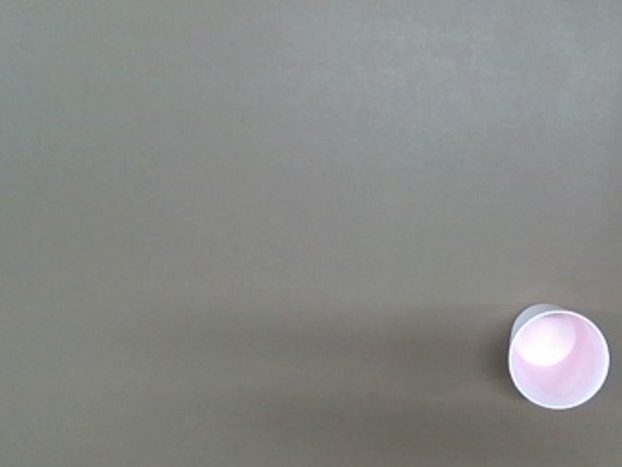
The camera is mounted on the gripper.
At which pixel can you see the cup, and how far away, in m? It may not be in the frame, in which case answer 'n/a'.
column 558, row 360, 0.582 meters
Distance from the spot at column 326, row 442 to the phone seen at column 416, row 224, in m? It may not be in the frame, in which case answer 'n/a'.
n/a
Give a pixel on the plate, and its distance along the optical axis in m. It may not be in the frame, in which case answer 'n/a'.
n/a
